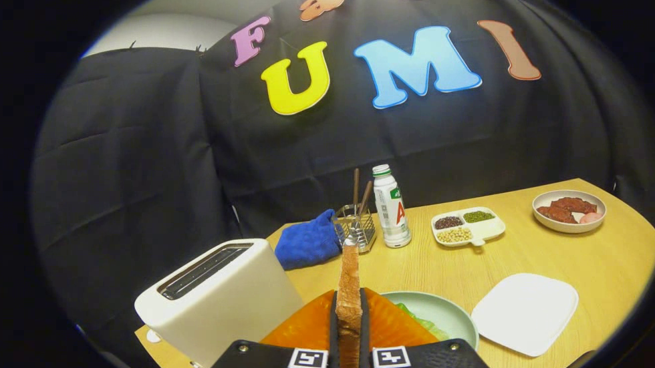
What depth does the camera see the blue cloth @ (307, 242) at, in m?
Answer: ~0.480 metres
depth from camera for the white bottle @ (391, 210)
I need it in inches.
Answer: ~17.3 inches
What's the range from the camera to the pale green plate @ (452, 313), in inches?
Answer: ~7.3 inches
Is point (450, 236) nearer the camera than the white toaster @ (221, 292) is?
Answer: nope
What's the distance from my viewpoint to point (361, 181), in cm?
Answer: ~72.7 centimetres
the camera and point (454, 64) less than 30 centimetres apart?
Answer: nope
